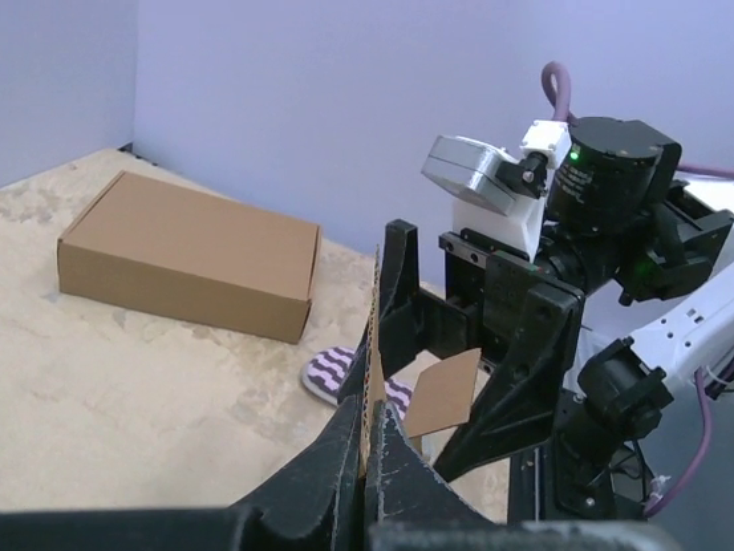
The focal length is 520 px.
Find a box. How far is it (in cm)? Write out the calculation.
Position in the image: (161, 248)
Endpoints: (70, 226), (312, 286)
Apparent span = √((312 - 70)² + (286 - 226)²) = 249 px
Physical span ≈ 25.7 cm
Depth = focal length × physical span / apparent span = 520 × 25.7 / 249 = 53.7 cm
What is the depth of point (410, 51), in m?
0.697
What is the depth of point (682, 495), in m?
0.624
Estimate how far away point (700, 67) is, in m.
0.632
